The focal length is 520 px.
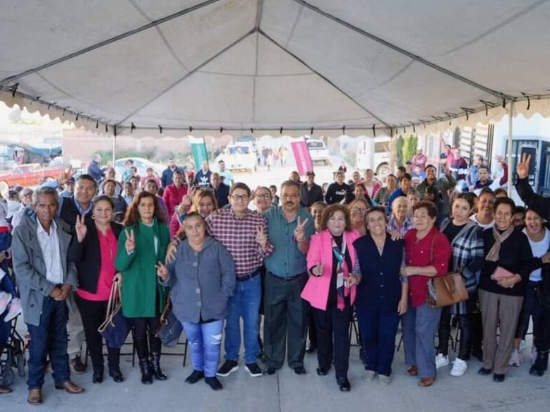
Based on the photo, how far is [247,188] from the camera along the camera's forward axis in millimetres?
3923

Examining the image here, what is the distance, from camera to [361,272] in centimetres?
371

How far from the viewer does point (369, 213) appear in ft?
12.1

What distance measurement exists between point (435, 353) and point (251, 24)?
3.65 metres

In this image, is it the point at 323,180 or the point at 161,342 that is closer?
the point at 161,342

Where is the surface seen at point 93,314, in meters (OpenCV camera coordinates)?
(-1.31, 0.79, 3.81)

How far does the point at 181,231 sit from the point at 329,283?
115 cm

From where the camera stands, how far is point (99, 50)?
488 centimetres

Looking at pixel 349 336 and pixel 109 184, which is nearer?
pixel 349 336

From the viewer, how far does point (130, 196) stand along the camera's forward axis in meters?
8.16

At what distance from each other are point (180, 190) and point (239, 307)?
4.85 meters

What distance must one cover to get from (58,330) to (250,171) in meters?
21.7

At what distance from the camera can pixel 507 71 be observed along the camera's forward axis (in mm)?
4334

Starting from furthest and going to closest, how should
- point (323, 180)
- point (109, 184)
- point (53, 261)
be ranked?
1. point (323, 180)
2. point (109, 184)
3. point (53, 261)

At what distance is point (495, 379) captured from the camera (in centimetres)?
388

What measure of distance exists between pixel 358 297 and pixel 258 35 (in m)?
3.30

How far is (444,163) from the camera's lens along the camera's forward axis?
58.0 feet

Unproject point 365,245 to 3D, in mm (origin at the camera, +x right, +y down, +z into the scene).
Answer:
(652, 283, 3680)

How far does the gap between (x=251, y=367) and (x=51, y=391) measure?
1.44 meters

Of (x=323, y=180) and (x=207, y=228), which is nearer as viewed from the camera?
(x=207, y=228)

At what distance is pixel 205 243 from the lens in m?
3.67

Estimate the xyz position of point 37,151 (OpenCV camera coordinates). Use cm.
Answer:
(-906, -209, 2044)

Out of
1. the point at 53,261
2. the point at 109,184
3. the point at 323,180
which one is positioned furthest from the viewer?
the point at 323,180
